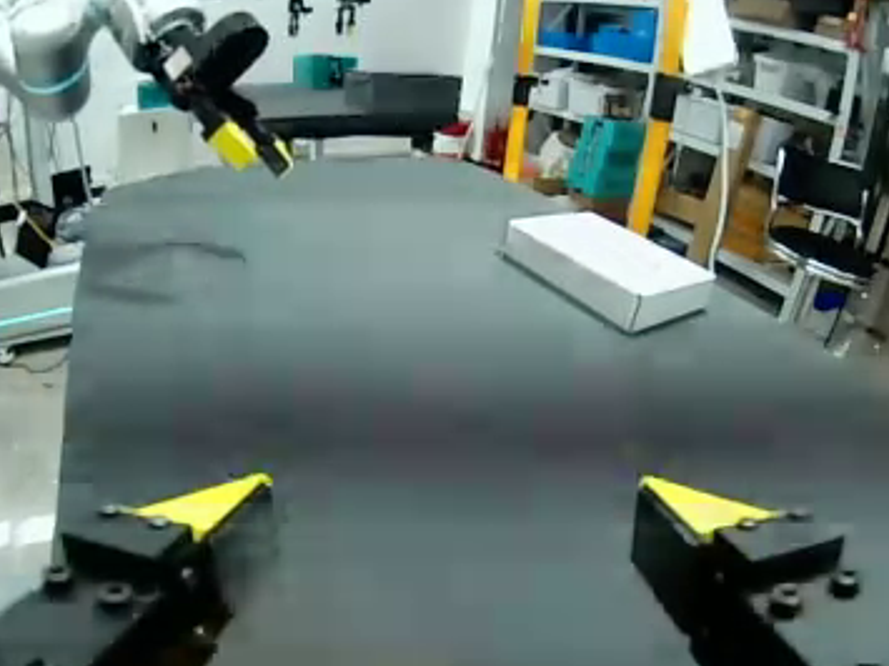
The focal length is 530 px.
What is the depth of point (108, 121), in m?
2.491
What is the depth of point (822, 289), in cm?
212.9
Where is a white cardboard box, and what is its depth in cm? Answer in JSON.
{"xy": [632, 281], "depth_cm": 48.6}
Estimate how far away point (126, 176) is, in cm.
251.2
